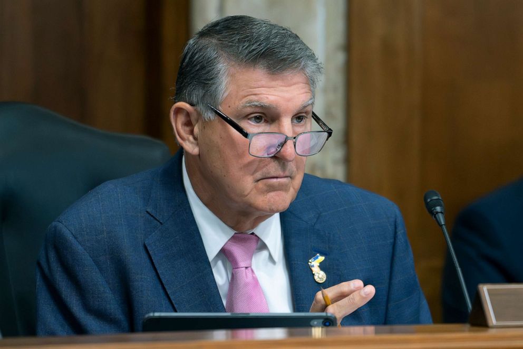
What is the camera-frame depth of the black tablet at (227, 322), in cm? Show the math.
Edge pixels: (142, 322), (337, 321)
True size parallel to the image plane ~ 24.9 cm
Apparent size = sqrt((337 - 142)**2 + (322 - 321)**2) = 195 px
Focal length ~ 3650 px
Depth = focal length * true size / apparent size = 3650 * 24.9 / 195 = 466.1 cm
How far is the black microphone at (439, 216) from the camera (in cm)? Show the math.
Edge pixels: (429, 189), (470, 312)
True size parallel to the image plane ~ 17.3 cm
Apparent size = sqrt((470 - 429)**2 + (312 - 189)**2) = 130 px
Depth = focal length * true size / apparent size = 3650 * 17.3 / 130 = 485.7 cm
